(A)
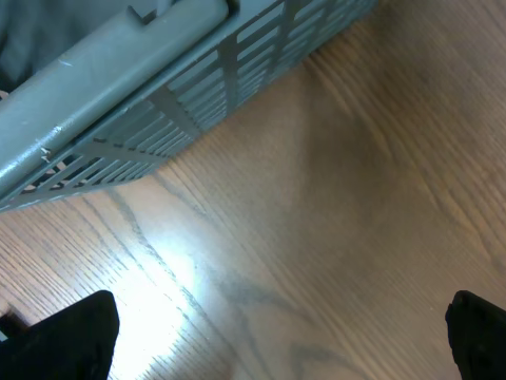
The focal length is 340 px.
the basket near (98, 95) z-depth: 11.1 centimetres
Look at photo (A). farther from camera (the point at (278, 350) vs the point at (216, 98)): The point at (278, 350)
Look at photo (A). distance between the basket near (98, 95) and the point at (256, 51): 9.8 centimetres
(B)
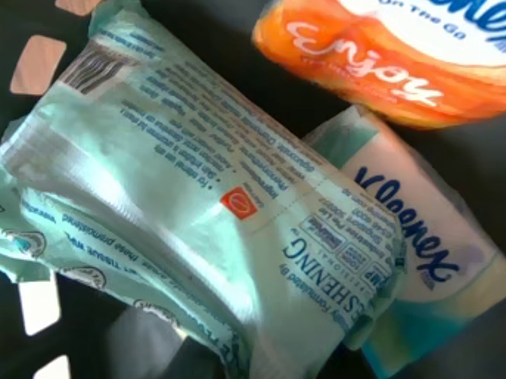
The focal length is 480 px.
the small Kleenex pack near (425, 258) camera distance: 10.5 centimetres
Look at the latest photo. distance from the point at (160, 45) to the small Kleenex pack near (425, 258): 7.5 centimetres
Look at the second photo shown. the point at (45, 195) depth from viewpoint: 9.1 centimetres
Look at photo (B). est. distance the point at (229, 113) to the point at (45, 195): 3.9 centimetres
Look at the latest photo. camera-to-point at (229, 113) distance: 9.8 centimetres
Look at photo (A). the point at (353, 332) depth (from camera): 36.1 centimetres
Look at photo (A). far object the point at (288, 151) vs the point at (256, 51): The point at (288, 151)
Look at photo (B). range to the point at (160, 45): 10.6 centimetres
